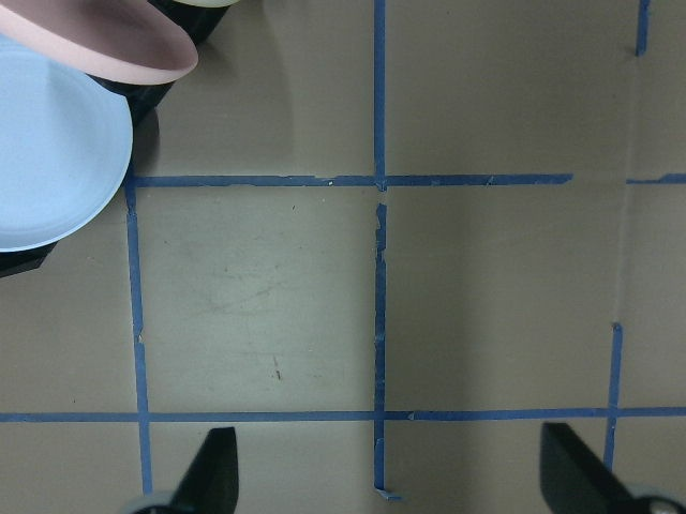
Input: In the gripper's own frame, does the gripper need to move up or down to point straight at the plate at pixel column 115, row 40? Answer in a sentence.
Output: Move up.
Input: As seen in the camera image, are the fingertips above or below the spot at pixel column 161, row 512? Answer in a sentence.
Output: In the camera image, the fingertips are above the spot at pixel column 161, row 512.
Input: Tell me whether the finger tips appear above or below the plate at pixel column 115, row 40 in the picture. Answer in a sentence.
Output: In the picture, the finger tips are below the plate at pixel column 115, row 40.
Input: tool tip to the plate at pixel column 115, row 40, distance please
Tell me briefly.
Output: 0.340 m away.
